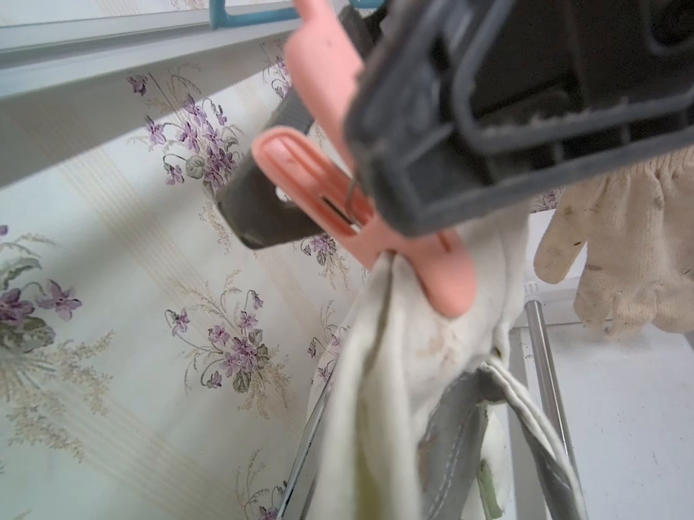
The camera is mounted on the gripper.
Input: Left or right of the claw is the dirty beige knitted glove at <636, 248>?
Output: Right
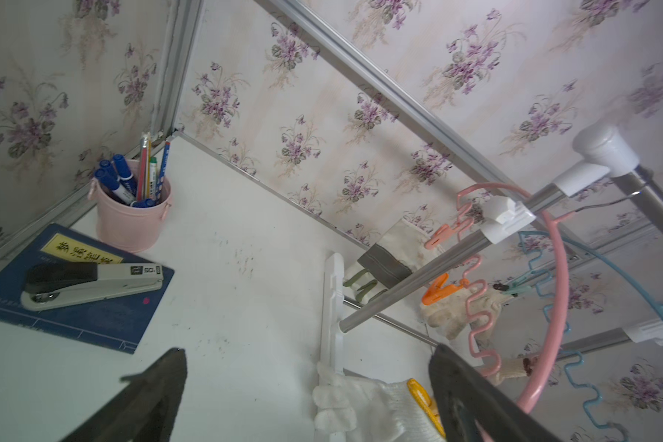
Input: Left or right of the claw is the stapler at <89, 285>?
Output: Left
